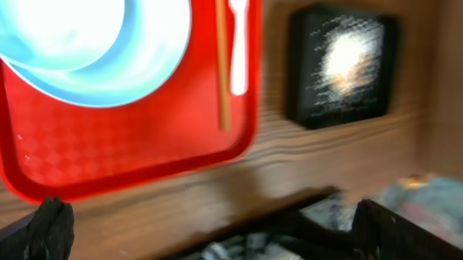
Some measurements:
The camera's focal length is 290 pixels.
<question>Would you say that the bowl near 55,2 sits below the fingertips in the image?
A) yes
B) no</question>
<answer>B</answer>
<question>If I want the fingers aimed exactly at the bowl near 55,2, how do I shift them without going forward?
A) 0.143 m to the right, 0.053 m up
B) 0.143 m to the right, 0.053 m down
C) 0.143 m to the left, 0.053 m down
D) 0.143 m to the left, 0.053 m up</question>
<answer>D</answer>
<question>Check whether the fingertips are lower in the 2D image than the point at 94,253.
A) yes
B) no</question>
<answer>B</answer>
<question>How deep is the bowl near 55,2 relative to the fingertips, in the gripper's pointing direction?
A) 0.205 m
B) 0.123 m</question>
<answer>A</answer>
